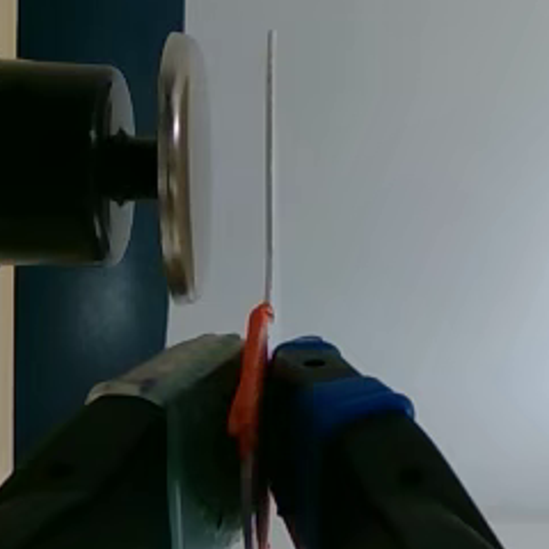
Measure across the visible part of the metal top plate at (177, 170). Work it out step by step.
True size ≈ 4.5 cm
Edges: (183, 33), (183, 300)
Size in pixels = 300 - 33 = 267 px
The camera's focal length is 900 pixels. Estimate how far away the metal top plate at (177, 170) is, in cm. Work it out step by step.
Distance = focal length * true size / size in pixels = 900 * 4.5 / 267 = 15.2 cm
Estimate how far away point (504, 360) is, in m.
1.79
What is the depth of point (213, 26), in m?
1.09
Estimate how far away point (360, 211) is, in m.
1.40
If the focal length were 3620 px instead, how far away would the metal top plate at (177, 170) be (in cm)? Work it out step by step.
Distance = focal length * true size / size in pixels = 3620 * 4.5 / 267 = 61.0 cm
